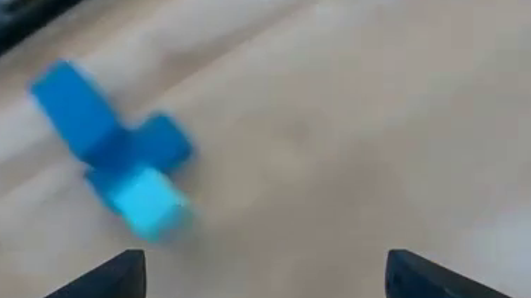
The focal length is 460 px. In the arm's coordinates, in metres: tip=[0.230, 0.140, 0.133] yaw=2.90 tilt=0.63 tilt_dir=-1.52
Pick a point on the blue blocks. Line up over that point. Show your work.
Blue blocks: pixel (114, 159)
Spot straight below the gripper: (304, 295)
Error right in the image ≈ -0.104 m
Error up in the image ≈ 0.076 m
Image right, in the arm's axes = (cos(yaw), sin(yaw)) = (cos(2.90), sin(2.90)) = (-0.971, 0.239)
Image up, in the arm's axes = (-sin(yaw), cos(yaw)) = (-0.239, -0.971)
Move = error right × image right + error up × image up = -0.104 × (-0.971, 0.239) + 0.076 × (-0.239, -0.971) = (0.083, -0.099) m
Target = tip + move = (0.230, 0.140) + (0.083, -0.099) = (0.313, 0.041) m
Length of the move = √(0.083² + (-0.099)²) = 0.129 m
Lined up already (within 0.02 m)? 0.129 ≥ 0.02, so no
